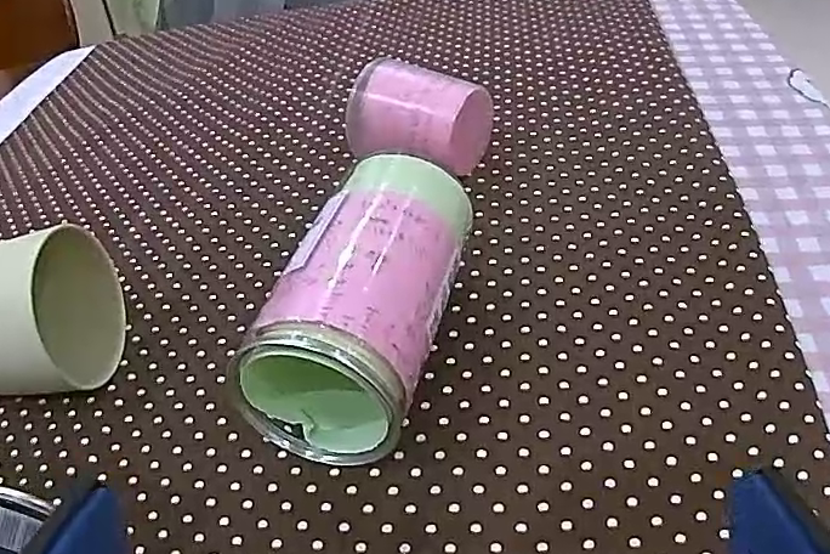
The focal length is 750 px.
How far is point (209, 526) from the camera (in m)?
0.27
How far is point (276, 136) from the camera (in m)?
0.52
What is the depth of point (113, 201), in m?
0.49
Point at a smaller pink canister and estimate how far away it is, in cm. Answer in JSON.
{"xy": [408, 108], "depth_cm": 41.9}
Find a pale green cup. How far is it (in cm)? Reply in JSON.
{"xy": [23, 316], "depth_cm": 29.1}
